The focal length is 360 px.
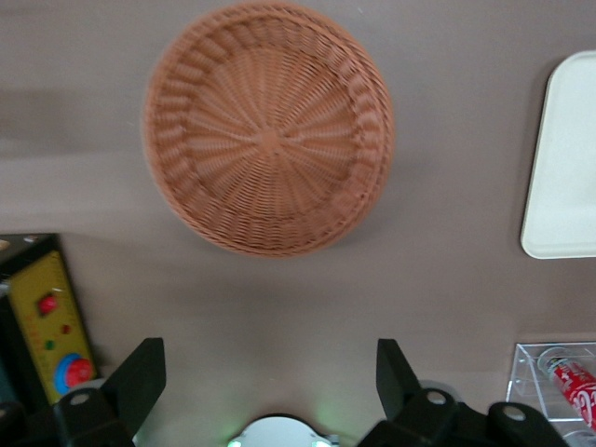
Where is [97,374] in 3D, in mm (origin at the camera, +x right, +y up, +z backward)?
(-351, -253, -619)

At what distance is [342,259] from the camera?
52.9 cm

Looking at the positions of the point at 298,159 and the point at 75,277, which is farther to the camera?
the point at 75,277

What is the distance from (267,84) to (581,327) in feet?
1.94

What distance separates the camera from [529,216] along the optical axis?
1.609ft

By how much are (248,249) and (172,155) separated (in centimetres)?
15.1

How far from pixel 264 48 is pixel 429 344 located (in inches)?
19.39

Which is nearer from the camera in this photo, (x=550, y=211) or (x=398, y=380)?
(x=398, y=380)

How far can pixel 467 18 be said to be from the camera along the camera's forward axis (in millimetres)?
415

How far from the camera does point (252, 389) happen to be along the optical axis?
624mm

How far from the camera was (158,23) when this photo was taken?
42.8cm

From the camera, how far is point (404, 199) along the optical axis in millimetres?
494

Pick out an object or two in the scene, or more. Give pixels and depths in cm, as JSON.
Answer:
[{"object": "basket", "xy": [268, 139], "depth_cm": 46.2}]

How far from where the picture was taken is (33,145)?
1.592 ft

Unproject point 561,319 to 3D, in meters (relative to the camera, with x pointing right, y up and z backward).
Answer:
(0.402, -0.141, -0.553)

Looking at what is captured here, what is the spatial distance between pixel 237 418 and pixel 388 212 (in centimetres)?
46.1

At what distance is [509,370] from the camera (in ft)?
1.94

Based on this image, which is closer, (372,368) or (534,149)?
(534,149)
